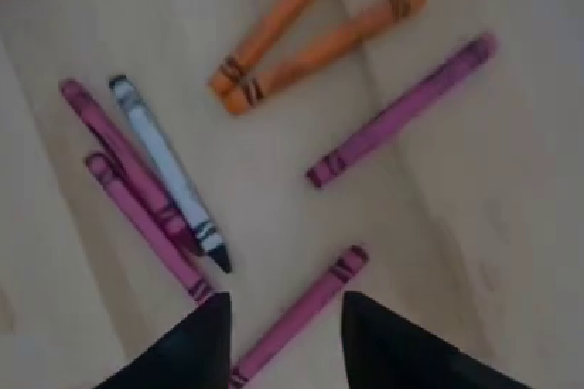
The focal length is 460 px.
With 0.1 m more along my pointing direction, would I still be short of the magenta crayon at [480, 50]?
No.
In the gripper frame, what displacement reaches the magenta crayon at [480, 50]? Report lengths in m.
The hand-frame displacement from the fingertips to the magenta crayon at [480, 50] is 0.07 m to the right, 0.06 m up and 0.08 m forward.
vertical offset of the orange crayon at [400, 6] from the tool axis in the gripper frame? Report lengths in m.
For the arm to point straight at the orange crayon at [400, 6], its up/down shift in gripper coordinates is 0.07 m up.
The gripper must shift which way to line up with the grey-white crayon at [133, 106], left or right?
Should be left.
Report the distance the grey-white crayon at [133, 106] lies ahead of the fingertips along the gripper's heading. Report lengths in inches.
4 in forward.
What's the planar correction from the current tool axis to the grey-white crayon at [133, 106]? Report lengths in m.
The gripper should go 0.05 m to the left and 0.04 m up.
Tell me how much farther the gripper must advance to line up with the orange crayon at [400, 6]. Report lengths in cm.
Roughly 8 cm ahead of the tips.
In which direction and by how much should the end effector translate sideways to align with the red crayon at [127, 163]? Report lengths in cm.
Close to 6 cm to the left.
